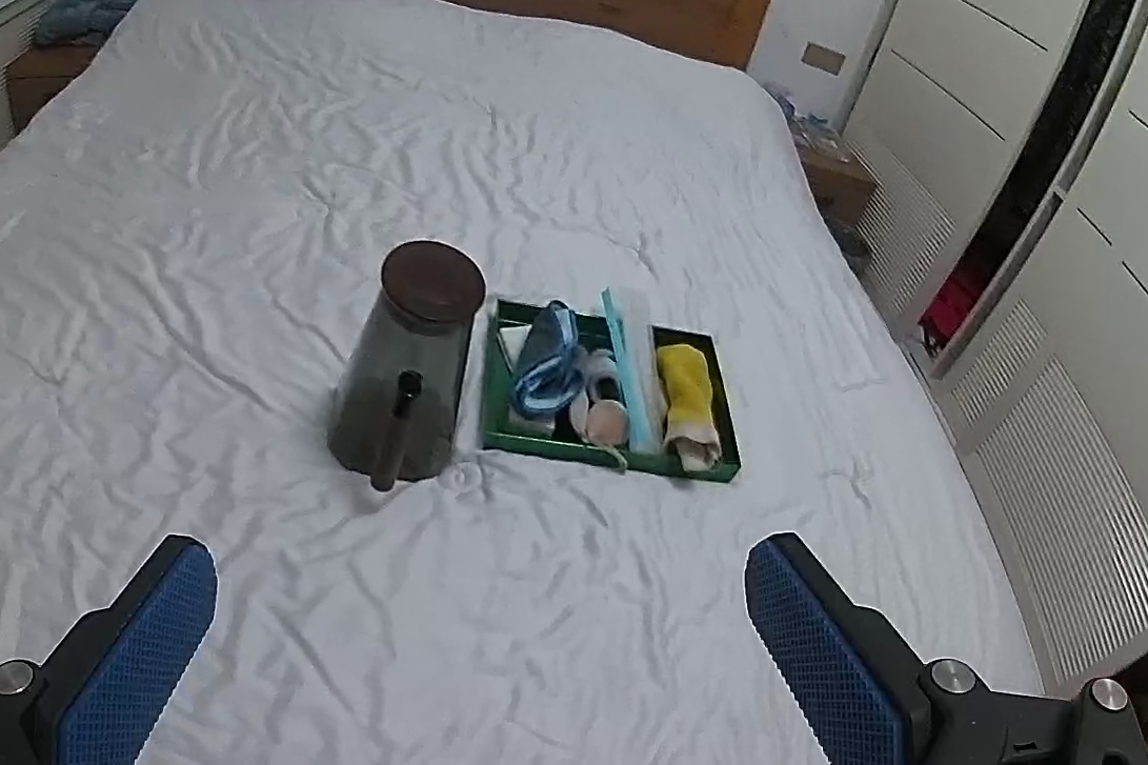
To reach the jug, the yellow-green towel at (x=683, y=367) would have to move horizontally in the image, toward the left.
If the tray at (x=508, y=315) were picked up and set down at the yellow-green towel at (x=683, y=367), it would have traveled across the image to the right.
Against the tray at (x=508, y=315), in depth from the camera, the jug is closer.
